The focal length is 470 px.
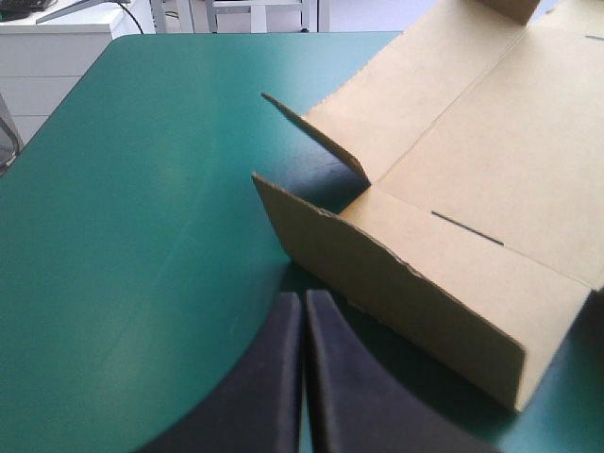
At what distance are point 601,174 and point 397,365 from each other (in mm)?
193

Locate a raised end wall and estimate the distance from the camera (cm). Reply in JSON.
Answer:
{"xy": [407, 302], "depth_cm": 26.9}

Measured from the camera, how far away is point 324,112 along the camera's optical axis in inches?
14.68

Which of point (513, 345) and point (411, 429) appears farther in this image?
point (513, 345)

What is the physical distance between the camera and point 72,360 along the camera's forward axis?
0.297 m

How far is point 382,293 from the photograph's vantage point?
28.4cm

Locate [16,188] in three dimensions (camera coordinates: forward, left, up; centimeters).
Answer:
(43.3, 25.8, 1.4)

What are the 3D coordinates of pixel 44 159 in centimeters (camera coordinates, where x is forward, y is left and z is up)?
(46.8, 25.2, 4.4)

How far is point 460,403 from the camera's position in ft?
0.888

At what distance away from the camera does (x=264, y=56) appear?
0.655m

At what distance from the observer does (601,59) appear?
1.301 feet

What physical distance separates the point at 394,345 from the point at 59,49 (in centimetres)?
139.4

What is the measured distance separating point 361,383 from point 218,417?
0.077ft

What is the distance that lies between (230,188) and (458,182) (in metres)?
0.200

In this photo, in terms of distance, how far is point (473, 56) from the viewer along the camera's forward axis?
40.9 cm

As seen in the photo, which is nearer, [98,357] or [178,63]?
[98,357]

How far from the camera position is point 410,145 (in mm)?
359

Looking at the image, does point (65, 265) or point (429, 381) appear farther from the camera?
point (65, 265)
